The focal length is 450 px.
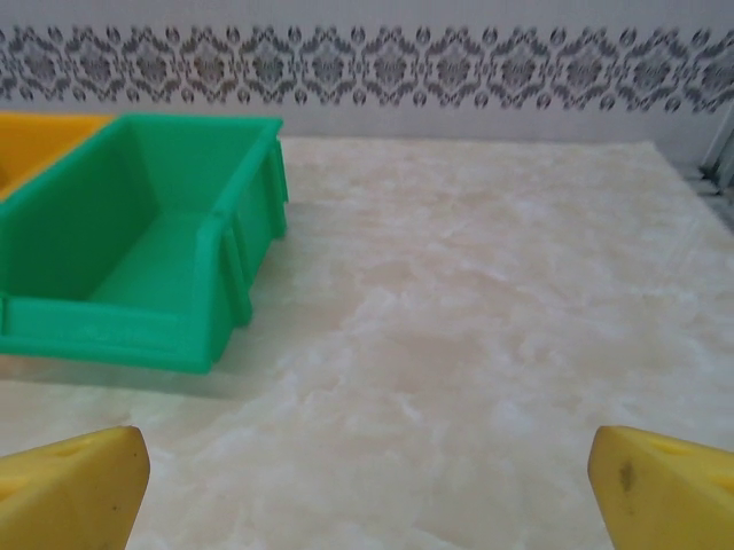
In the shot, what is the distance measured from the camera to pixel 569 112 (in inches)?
17.34

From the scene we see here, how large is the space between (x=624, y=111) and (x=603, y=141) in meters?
0.03

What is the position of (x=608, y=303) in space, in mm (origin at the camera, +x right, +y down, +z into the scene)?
(152, 15, 282)

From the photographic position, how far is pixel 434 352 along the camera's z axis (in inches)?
10.03

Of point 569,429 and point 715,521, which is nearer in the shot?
point 715,521

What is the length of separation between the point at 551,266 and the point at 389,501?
19.7 cm

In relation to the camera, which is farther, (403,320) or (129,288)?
(129,288)

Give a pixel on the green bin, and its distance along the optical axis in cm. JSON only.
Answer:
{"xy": [127, 264], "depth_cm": 31.3}

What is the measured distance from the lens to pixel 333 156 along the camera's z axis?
0.44 m

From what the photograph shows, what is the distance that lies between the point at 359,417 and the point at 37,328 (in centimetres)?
16.4

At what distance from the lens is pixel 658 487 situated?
0.07 meters

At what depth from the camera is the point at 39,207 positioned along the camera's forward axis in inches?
9.52

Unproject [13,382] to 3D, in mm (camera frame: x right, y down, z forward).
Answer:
(-193, 56, 243)

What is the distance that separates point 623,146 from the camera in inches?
17.79

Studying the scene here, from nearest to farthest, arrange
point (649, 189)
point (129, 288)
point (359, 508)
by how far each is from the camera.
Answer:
point (359, 508)
point (129, 288)
point (649, 189)

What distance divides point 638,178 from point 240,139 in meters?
0.34

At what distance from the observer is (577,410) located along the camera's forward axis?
0.736ft

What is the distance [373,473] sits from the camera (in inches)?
7.94
